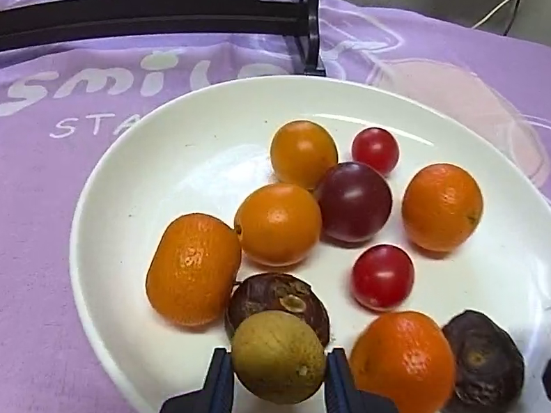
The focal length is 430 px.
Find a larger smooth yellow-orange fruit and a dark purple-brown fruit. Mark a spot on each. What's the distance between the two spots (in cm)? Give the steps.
Larger smooth yellow-orange fruit: pixel (192, 271), depth ≈ 15.5 cm
Dark purple-brown fruit: pixel (490, 363), depth ≈ 15.6 cm
Gap in the image plane ≈ 12.4 cm
Depth gap = 15.6 − 15.5 = 0.1 cm
Straight-line distance = √(gap in the image plane² + depth gap²) = √(12.4² + 0.1²) = 12.4 cm
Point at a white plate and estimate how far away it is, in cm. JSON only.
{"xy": [196, 152], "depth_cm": 24.2}
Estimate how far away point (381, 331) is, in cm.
14.6
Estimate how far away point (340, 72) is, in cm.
34.3
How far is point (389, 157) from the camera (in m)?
0.240
